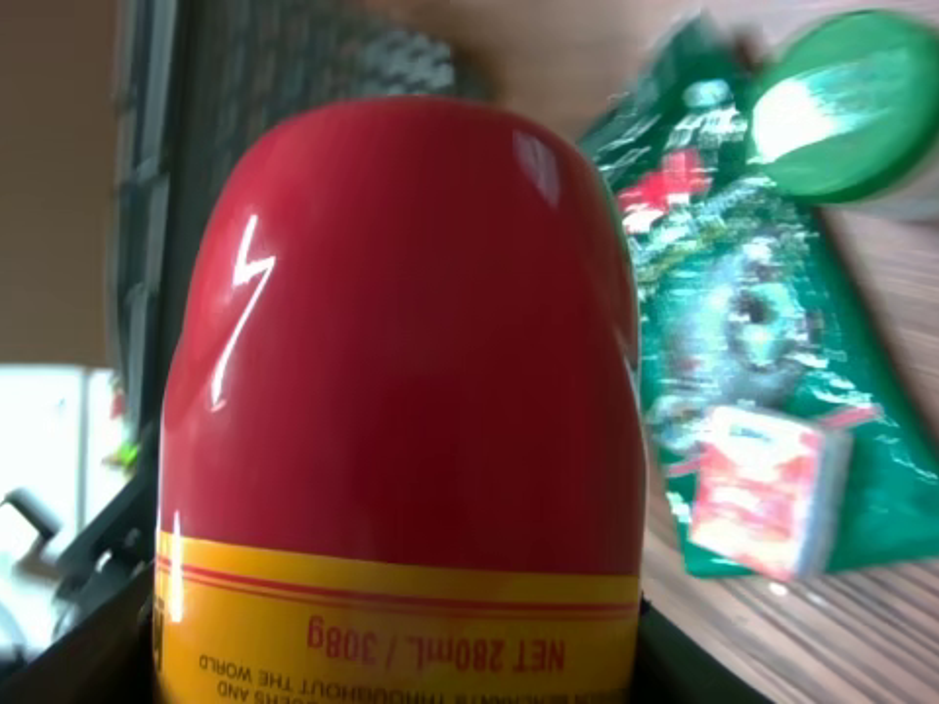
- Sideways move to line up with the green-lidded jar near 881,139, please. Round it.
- About 17 cm right.
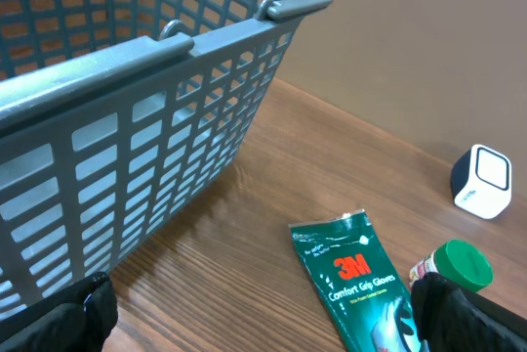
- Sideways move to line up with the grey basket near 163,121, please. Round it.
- About 7 cm left.
